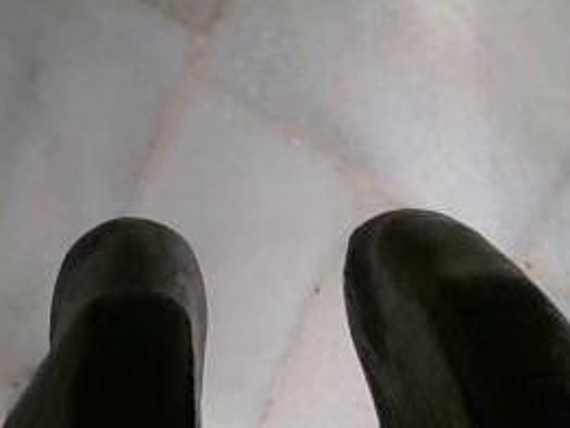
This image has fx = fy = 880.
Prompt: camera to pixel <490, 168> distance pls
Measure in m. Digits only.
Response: 0.674

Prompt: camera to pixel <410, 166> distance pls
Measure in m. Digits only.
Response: 0.664

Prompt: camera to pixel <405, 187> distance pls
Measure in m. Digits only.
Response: 0.664

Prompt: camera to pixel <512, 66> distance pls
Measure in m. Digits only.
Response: 0.676

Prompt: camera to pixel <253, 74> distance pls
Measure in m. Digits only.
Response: 0.646

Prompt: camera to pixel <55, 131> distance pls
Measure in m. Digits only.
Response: 0.624

